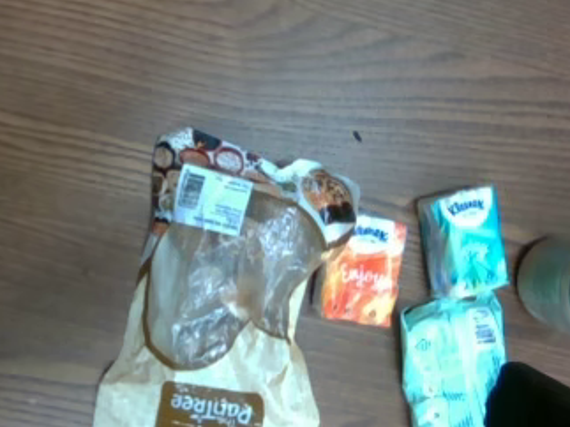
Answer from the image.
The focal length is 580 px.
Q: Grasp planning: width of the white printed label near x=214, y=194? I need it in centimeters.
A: 4.7
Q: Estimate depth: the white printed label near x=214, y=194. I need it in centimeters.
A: 37.8
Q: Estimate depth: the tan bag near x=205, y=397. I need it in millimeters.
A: 375
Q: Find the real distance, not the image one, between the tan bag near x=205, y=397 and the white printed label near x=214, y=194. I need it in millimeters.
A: 133
